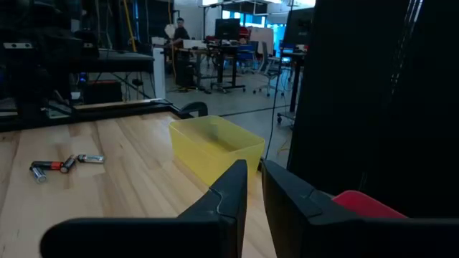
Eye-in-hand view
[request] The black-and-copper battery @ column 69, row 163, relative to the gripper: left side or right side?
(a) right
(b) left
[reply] b
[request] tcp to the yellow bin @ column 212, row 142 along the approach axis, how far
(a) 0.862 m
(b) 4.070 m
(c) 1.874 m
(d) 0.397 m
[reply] d
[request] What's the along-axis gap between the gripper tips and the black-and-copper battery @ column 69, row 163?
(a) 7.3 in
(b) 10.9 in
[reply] b
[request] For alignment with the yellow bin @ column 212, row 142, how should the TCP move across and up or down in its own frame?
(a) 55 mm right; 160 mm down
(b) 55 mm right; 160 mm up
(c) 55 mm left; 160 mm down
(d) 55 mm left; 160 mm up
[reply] c
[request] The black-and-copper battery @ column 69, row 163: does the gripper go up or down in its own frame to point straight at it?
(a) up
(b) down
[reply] b
